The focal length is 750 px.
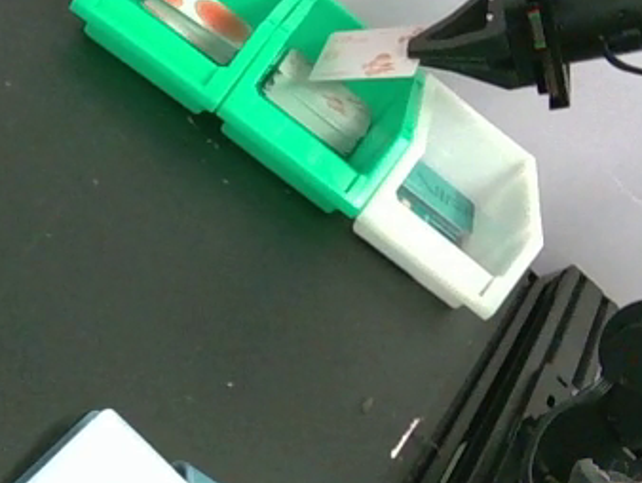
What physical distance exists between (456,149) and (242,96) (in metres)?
0.231

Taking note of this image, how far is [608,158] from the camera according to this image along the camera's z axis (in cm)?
73.4

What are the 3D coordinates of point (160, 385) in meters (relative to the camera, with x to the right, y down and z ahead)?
(-0.078, 0.070, 0.356)

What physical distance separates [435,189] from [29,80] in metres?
0.352

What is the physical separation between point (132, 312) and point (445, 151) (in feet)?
1.214

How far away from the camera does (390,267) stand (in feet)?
1.836

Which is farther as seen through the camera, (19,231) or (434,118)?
(434,118)

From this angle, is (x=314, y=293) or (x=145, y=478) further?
(x=314, y=293)

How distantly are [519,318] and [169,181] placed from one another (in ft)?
1.104

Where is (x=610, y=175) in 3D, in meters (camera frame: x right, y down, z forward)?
(0.267, -0.061, 0.739)

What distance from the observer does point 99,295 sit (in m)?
0.366

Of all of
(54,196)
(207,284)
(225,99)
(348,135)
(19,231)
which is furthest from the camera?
(348,135)

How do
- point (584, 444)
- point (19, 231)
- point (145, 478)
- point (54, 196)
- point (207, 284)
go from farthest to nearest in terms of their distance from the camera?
point (584, 444), point (207, 284), point (54, 196), point (19, 231), point (145, 478)

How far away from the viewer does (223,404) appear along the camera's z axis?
37.3 cm

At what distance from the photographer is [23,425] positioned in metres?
0.296

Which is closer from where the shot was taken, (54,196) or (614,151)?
(54,196)

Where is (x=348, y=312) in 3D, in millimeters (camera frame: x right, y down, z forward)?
(17, 46, 490)

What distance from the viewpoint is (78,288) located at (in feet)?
1.186

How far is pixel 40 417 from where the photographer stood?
0.994 feet

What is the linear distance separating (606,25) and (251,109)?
0.223 metres

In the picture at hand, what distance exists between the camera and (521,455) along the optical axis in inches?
19.07

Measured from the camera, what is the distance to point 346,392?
1.438ft

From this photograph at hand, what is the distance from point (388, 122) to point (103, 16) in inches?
9.03
